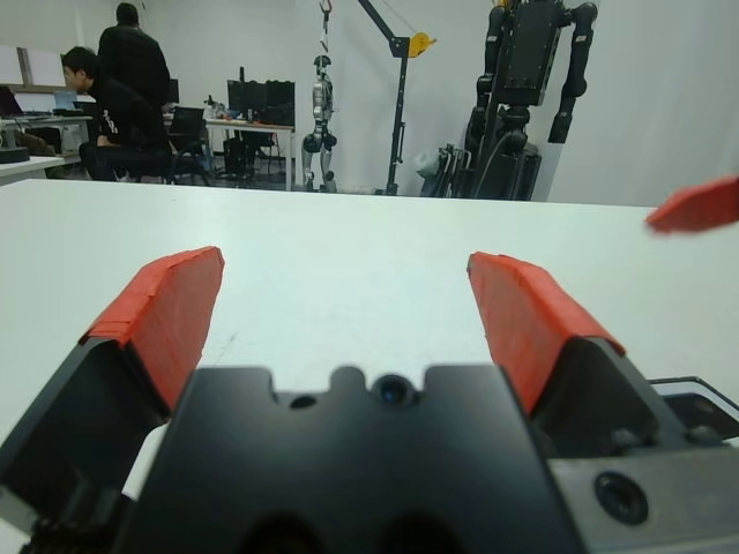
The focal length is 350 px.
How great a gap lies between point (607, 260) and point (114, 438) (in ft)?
1.642

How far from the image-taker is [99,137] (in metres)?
2.079

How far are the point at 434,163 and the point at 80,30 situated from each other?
3884 mm

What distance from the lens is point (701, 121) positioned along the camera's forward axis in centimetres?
222.9

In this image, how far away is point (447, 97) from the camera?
8.557 ft

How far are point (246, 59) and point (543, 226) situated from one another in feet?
14.282

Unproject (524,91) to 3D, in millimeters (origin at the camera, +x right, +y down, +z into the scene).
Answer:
(868, -973, 1691)

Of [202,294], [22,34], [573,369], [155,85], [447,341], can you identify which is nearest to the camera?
[573,369]

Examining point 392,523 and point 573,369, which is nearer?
point 392,523

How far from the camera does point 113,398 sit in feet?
0.233

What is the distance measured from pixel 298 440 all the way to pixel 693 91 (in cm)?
335.9

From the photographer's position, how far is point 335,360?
8.34 inches

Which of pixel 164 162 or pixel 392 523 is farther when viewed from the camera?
pixel 164 162

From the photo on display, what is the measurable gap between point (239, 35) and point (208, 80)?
0.599 m

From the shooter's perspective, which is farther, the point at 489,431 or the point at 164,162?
the point at 164,162

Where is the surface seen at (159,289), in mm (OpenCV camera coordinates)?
(-49, 0, 90)

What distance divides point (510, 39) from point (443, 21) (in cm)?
108.7

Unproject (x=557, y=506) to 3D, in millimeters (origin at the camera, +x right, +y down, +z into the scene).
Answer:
(25, 26, 42)

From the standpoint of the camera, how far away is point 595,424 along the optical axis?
70 millimetres

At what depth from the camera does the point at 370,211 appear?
564mm

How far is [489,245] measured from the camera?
0.449 meters

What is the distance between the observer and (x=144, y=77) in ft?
6.615

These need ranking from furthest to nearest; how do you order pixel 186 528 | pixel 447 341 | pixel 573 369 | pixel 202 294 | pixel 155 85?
1. pixel 155 85
2. pixel 447 341
3. pixel 202 294
4. pixel 573 369
5. pixel 186 528
